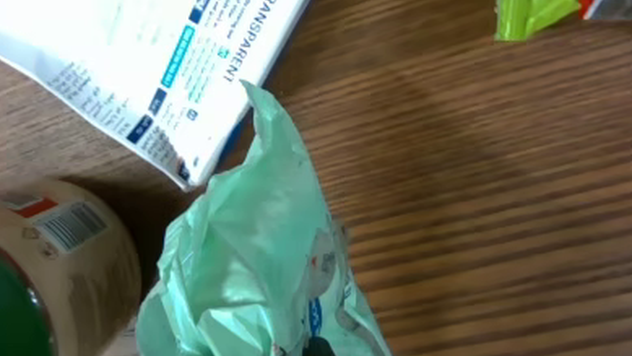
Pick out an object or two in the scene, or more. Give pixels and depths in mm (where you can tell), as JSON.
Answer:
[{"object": "pale green packet", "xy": [242, 272]}, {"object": "white printed pouch", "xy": [112, 10], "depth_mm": 144}]

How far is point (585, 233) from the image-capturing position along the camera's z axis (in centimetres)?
16.9

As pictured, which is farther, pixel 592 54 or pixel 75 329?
pixel 592 54

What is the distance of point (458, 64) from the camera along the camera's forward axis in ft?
0.534

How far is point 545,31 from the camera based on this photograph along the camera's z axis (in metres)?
0.159

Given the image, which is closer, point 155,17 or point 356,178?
point 155,17

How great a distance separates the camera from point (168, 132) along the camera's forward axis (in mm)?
152

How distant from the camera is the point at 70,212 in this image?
15.1 cm

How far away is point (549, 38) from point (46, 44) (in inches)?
5.78

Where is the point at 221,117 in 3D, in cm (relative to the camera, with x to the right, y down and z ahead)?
(-2.7, -1.7, 14.9)

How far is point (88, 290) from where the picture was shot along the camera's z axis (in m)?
0.139

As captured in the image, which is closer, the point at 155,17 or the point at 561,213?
the point at 155,17

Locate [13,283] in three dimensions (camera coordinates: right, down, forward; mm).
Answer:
(-72, 25, 118)

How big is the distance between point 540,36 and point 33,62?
14.9cm

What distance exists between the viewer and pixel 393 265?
17.6 centimetres

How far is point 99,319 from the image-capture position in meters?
0.142

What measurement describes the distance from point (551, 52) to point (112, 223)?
14.4cm
